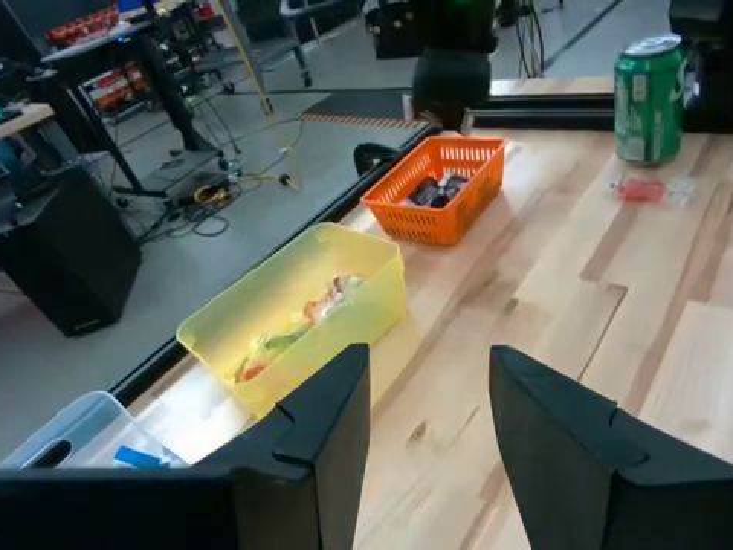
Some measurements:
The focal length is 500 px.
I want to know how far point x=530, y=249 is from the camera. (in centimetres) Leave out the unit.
48
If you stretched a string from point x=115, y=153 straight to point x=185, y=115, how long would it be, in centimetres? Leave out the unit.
57
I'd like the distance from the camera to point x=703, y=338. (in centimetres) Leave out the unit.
35
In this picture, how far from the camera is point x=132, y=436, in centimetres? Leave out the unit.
41
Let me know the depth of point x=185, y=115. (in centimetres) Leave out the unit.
364
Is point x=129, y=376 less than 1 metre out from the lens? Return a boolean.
true
